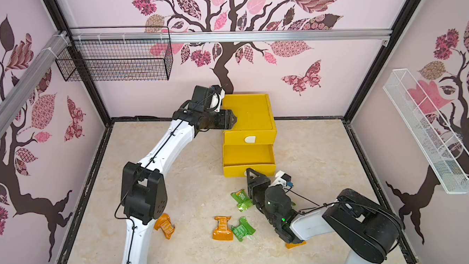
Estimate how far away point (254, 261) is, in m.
0.827
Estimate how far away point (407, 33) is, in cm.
90.6
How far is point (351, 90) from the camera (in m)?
1.177
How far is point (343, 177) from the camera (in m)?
1.026
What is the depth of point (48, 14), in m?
0.850
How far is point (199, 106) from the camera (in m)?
0.745
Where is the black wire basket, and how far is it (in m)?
(78, 60), 0.997 m
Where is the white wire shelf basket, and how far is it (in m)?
(416, 116), 0.858 m
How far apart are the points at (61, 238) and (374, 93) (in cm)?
137.3
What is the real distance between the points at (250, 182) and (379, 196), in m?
0.577
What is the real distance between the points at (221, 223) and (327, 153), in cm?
56.5
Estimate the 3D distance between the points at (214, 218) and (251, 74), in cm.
62.4
